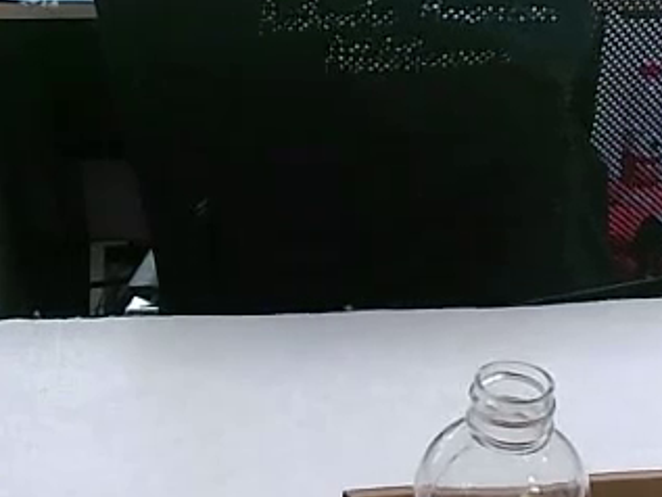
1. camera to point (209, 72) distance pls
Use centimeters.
About 69 cm
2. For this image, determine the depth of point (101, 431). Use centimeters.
About 47 cm
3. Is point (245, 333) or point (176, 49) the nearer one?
Point (245, 333)
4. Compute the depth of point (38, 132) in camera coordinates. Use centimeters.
About 208 cm
